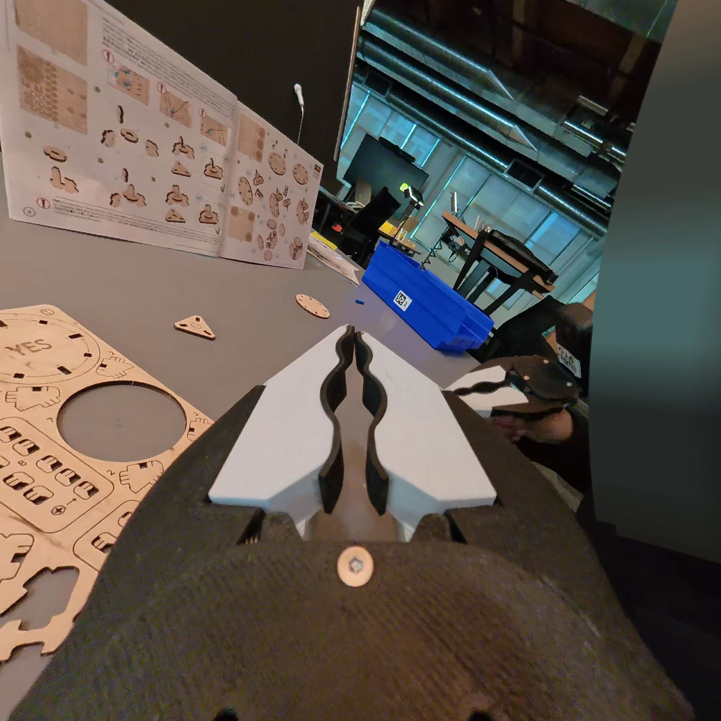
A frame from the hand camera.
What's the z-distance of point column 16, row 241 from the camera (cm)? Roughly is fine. Close to 21 centimetres.
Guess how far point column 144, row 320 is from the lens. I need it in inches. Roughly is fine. The camera is 9 inches from point column 144, row 320.
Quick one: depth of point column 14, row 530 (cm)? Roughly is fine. It's roughly 10 centimetres from the lens.
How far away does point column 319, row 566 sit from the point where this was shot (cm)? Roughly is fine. It's roughly 5 centimetres from the lens.
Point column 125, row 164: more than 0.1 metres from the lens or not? yes
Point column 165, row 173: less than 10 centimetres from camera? no
